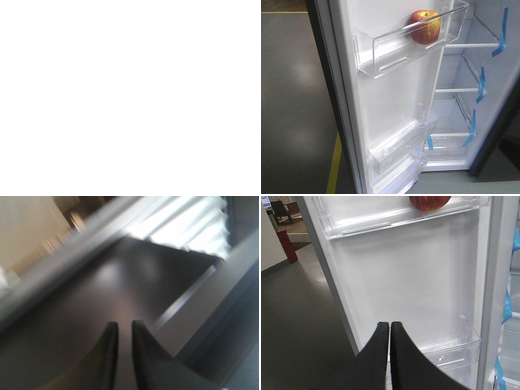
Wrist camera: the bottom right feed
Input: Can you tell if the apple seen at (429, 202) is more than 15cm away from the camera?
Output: Yes.
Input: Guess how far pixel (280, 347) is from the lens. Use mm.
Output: Approx. 1866mm.
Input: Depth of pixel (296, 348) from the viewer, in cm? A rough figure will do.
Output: Approx. 181cm.
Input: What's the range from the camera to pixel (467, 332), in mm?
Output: Approx. 519mm.
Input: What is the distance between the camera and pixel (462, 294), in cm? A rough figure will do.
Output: Approx. 47cm.
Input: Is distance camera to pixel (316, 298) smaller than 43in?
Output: No.
